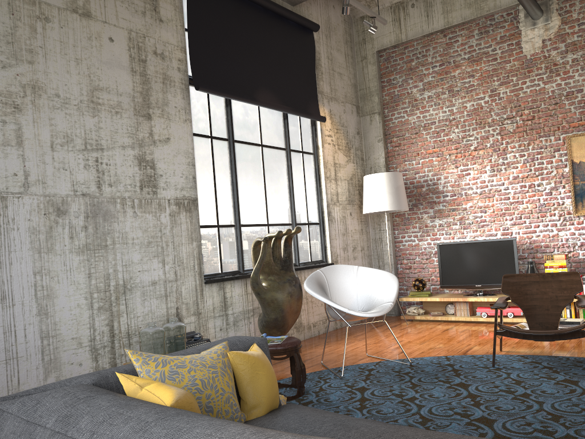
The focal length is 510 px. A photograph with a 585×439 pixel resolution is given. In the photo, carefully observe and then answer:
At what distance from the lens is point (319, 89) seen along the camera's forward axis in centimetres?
758

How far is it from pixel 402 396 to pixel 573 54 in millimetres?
5309

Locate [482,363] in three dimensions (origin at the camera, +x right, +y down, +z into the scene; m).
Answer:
(1.83, 1.23, 4.87)

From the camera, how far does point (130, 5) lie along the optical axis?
5005mm

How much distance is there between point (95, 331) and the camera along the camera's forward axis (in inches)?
175

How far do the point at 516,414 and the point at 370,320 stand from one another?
4.52 m

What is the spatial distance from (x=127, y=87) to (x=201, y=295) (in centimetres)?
224

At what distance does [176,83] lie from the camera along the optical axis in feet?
17.7

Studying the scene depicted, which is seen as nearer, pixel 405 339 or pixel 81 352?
pixel 81 352

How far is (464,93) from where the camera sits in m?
7.55

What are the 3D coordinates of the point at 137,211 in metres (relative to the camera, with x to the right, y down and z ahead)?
(-1.49, -0.24, 4.89)

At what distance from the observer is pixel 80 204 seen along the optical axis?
443cm

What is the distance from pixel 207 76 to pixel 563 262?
501cm

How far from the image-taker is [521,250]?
713 cm

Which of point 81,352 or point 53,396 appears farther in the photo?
point 81,352

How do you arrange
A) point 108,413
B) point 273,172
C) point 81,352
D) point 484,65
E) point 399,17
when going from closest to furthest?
1. point 108,413
2. point 81,352
3. point 273,172
4. point 484,65
5. point 399,17

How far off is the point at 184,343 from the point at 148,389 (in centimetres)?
287

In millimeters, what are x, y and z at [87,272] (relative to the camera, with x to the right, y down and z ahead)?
(-1797, 324, 4431)

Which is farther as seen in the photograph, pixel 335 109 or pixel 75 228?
pixel 335 109

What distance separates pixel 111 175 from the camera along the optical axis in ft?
15.4

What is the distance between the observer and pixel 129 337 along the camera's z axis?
4715 mm

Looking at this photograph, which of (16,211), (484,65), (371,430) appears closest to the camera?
(371,430)

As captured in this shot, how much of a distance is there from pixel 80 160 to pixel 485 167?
5.54m
